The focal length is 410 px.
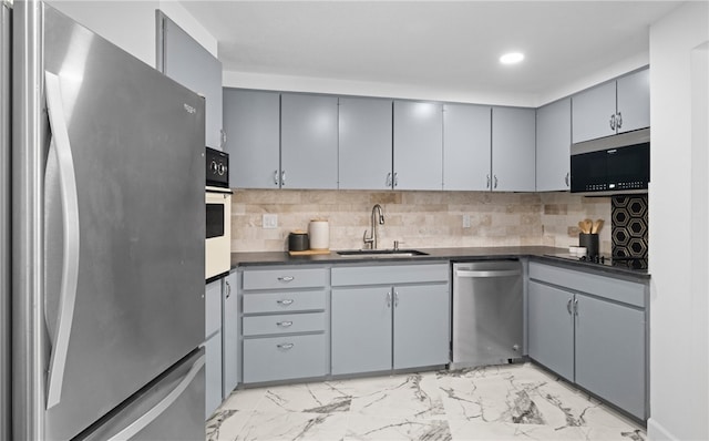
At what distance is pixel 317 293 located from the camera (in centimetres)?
299

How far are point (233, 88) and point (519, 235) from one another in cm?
296

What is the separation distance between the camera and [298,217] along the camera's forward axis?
358cm

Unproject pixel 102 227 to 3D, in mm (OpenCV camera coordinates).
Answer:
(-582, 17, 950)

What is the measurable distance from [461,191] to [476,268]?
83cm

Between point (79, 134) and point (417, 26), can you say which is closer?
point (79, 134)

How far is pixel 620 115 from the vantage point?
2.79 metres

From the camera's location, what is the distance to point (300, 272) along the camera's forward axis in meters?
2.96

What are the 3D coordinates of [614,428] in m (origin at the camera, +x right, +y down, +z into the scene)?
(1.52, 1.21, 2.41)

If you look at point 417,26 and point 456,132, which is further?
point 456,132

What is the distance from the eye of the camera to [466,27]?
7.82ft

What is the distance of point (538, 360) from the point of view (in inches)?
128

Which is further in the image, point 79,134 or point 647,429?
point 647,429

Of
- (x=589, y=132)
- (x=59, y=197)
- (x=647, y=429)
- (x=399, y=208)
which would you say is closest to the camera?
(x=59, y=197)

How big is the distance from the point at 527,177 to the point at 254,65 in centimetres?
250

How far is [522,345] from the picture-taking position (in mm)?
3365

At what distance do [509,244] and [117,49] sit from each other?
3767mm

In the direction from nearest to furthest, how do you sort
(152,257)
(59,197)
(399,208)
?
(59,197) → (152,257) → (399,208)

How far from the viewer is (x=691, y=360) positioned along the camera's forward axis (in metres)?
2.06

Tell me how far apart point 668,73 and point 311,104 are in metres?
2.28

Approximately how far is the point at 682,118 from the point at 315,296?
241 centimetres

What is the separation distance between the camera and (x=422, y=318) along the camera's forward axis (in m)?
3.18

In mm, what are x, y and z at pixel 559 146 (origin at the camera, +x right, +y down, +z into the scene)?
(1693, -607, 3393)
